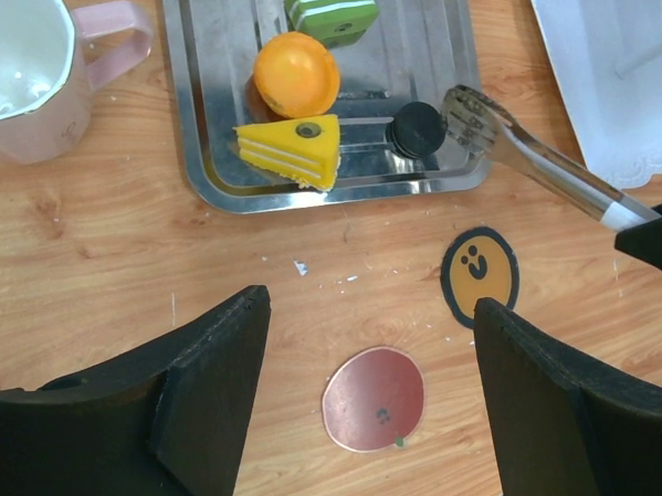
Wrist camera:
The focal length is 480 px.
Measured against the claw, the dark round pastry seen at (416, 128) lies right.
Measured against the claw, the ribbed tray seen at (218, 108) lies left.
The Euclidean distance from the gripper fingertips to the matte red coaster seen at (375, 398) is 250 mm.
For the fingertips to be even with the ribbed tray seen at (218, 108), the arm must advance 214 mm.
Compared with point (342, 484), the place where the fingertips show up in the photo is higher.
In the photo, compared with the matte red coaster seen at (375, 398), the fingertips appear higher.
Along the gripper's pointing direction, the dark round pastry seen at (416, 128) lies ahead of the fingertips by 247 mm.
